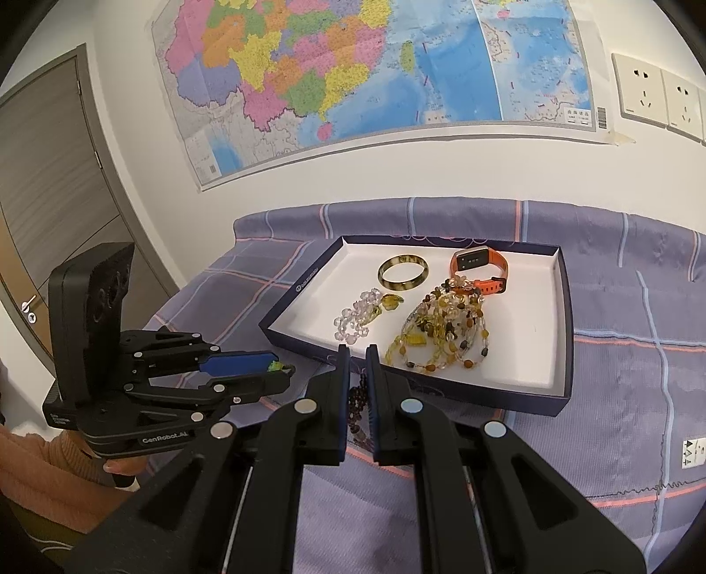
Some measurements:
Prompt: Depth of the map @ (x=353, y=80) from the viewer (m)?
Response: Approximately 0.319 meters.

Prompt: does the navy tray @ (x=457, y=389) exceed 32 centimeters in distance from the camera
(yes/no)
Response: No.

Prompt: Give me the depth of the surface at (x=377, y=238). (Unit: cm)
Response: It's roughly 37.0 centimeters from the lens.

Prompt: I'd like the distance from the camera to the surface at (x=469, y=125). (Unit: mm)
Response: Somewhere near 293 millimeters.

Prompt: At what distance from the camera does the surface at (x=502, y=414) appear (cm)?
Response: It's about 16.5 centimeters away.

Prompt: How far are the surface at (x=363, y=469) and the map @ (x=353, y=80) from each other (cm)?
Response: Somewhere around 46.5 centimeters.

